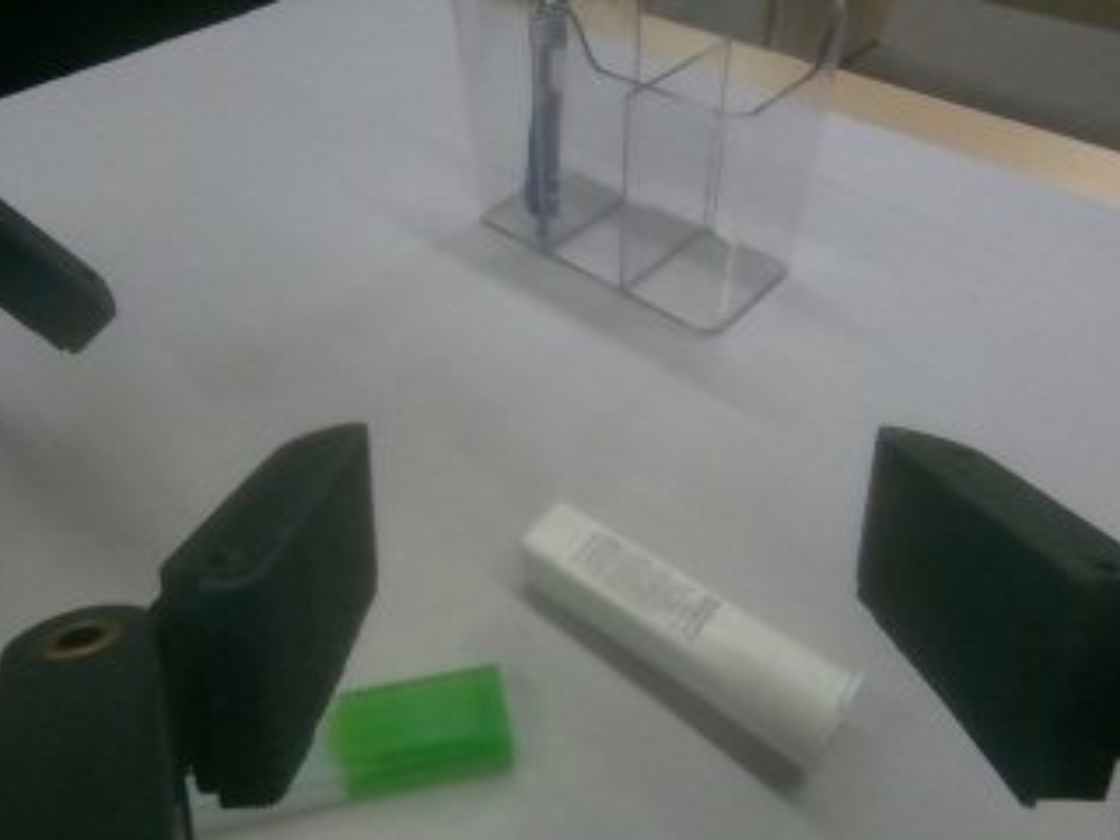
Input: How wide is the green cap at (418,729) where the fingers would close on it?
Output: 2.3 cm
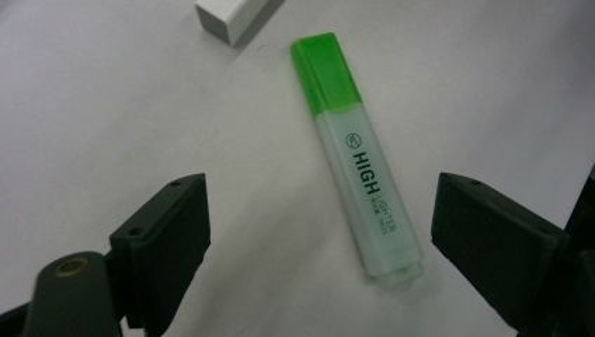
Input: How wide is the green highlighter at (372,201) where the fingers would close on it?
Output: 2.3 cm
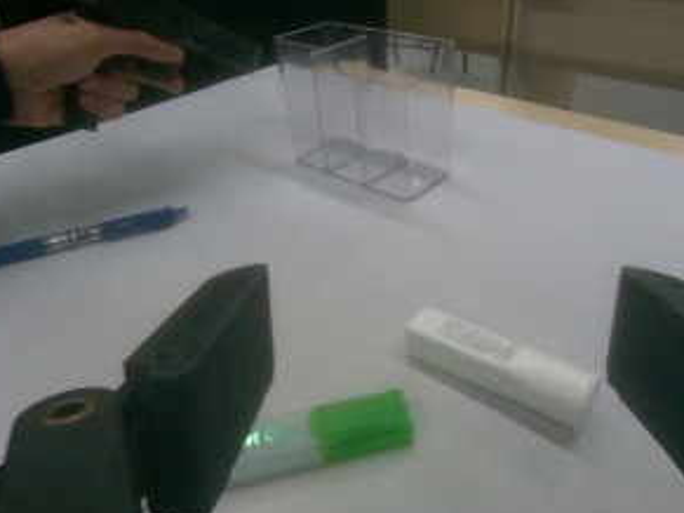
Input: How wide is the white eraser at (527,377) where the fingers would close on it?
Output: 2.3 cm
